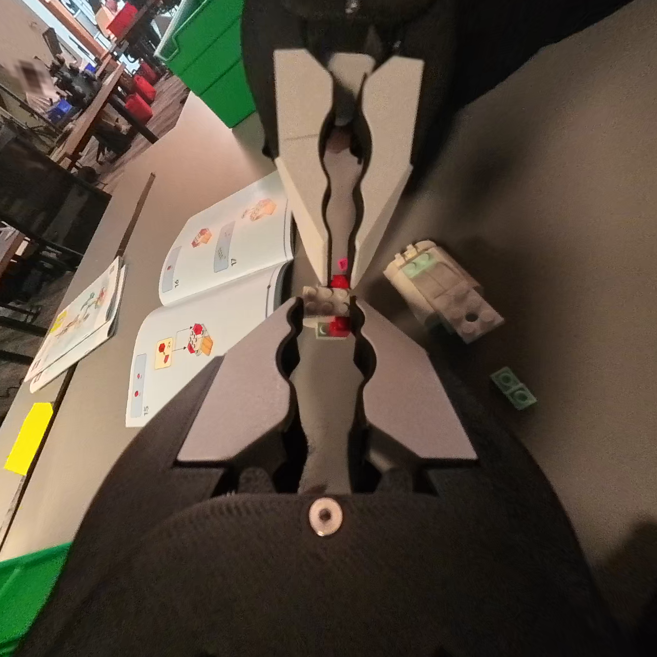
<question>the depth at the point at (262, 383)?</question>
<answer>8.3 centimetres</answer>
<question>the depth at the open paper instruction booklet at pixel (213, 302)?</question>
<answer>23.1 centimetres</answer>
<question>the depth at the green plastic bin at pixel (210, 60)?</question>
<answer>31.9 centimetres</answer>
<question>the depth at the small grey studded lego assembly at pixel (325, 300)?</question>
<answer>14.1 centimetres</answer>
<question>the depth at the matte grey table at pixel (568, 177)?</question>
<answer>14.0 centimetres</answer>
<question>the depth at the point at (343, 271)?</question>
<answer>19.3 centimetres</answer>
